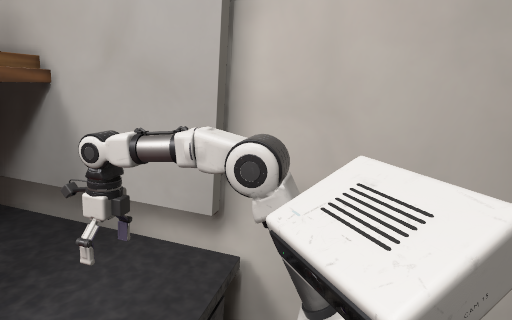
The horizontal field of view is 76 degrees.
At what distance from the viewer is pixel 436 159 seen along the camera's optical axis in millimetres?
1082

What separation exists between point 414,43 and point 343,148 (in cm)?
39.5

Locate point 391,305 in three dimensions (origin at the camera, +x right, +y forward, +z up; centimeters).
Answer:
(7.3, 17.9, -7.9)

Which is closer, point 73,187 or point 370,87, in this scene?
point 73,187

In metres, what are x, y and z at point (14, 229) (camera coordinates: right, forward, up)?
(-1.009, 1.379, -0.290)

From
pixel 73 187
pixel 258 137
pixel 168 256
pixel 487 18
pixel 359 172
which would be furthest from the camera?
pixel 168 256

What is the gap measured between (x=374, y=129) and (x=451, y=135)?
234 mm

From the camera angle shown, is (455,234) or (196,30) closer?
(455,234)

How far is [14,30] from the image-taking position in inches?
50.88

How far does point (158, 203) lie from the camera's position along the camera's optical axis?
1.273 metres

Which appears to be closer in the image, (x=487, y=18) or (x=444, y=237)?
(x=444, y=237)

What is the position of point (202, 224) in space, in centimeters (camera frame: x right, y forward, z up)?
(-22.3, 137.9, -26.9)

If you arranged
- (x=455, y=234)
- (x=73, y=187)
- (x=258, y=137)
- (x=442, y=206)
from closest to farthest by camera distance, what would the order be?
(x=455, y=234) < (x=442, y=206) < (x=258, y=137) < (x=73, y=187)

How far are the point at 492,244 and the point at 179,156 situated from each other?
46.3 centimetres

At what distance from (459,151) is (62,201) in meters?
1.665

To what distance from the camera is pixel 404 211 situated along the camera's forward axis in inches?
9.32

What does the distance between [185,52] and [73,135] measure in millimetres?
593

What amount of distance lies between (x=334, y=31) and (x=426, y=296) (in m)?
1.050

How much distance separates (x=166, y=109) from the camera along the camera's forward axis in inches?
46.50

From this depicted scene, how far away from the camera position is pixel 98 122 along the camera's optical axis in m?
1.273

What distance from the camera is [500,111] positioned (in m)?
1.006

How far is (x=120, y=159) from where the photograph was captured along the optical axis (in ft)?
1.966

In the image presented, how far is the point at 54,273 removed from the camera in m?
1.108
